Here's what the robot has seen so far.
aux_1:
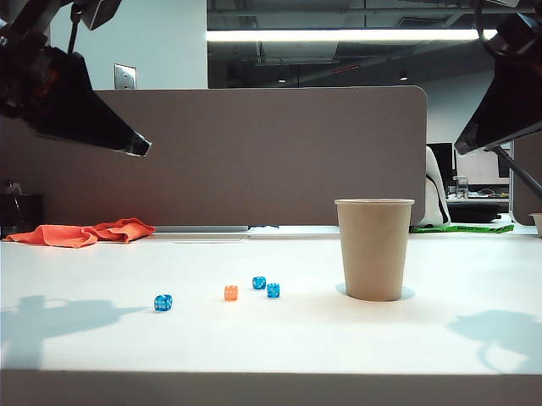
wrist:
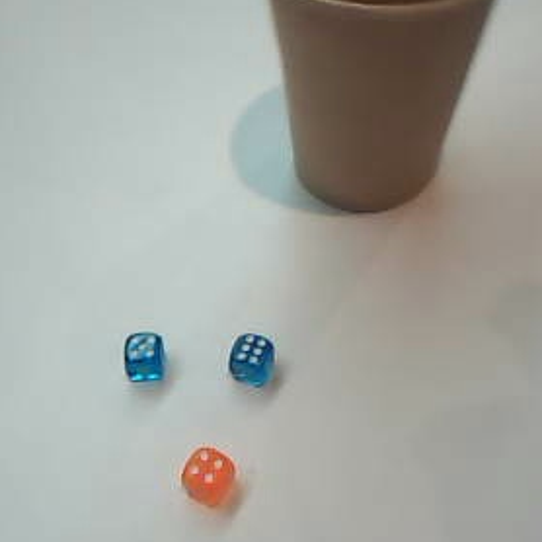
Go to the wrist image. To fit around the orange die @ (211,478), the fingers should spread 16 millimetres.
